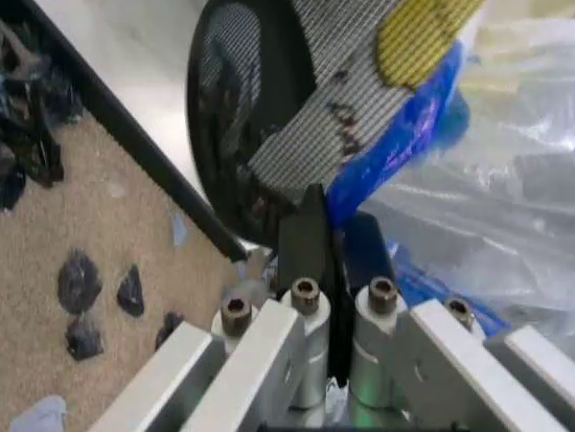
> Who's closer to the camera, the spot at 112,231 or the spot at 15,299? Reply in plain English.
From the camera's viewpoint, the closer of the spot at 112,231 and the spot at 15,299 is the spot at 15,299.
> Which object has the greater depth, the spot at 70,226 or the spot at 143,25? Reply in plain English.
Of the spot at 70,226 and the spot at 143,25, the one sitting further away is the spot at 70,226.
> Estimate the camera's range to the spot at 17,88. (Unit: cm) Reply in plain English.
The camera's distance to the spot at 17,88 comes out to 41.4 cm.
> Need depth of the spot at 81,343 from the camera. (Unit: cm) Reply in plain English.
The camera is separated from the spot at 81,343 by 44.4 cm.
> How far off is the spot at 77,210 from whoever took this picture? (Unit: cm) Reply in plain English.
Seen from the camera, the spot at 77,210 lies at a depth of 47.4 cm.
